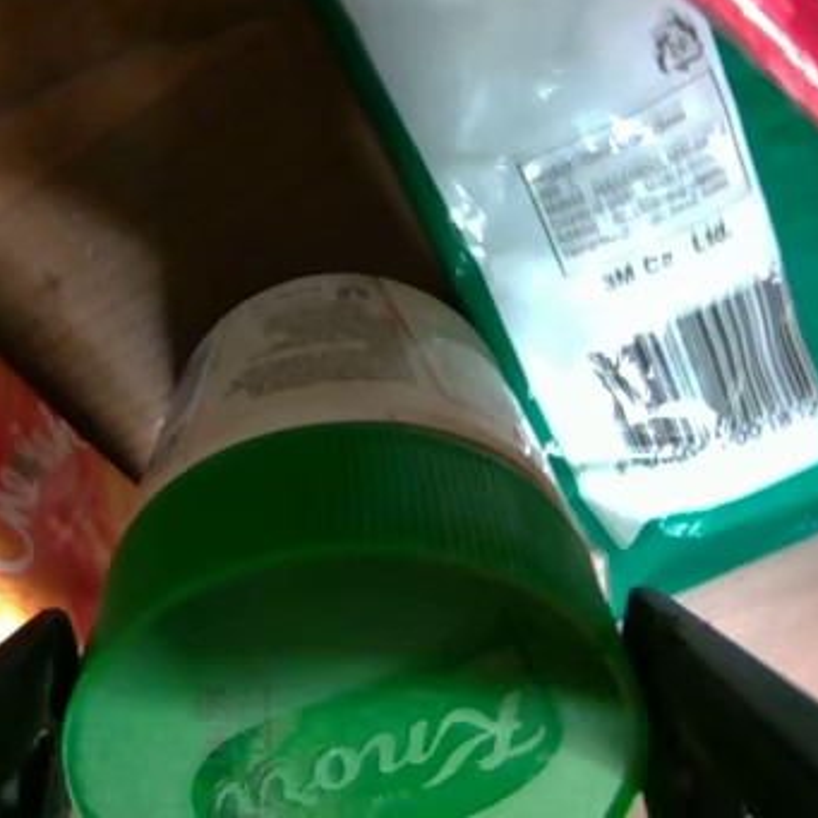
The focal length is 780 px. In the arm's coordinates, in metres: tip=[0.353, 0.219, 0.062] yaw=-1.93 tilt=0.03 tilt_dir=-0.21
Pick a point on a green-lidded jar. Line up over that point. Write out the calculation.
Green-lidded jar: at (353, 658)
Where the gripper would land: (330, 667)
Gap right in the image ≈ 0.003 m
Gap up in the image ≈ 0.013 m
Image right, in the arm's axes = (cos(yaw), sin(yaw)) = (cos(-1.93), sin(-1.93)) = (-0.352, -0.936)
Image up, in the arm's axes = (-sin(yaw), cos(yaw)) = (0.936, -0.352)
Move = gap right × image right + gap up × image up = 0.003 × (-0.352, -0.936) + 0.013 × (0.936, -0.352) = (0.011, -0.007) m
Target = tip + move = (0.353, 0.219) + (0.011, -0.007) = (0.364, 0.212) m
Length of the move = √(0.011² + (-0.007)²) = 0.013 m
Lined up to begin with (within 0.02 m)? 0.013 < 0.02, so yes
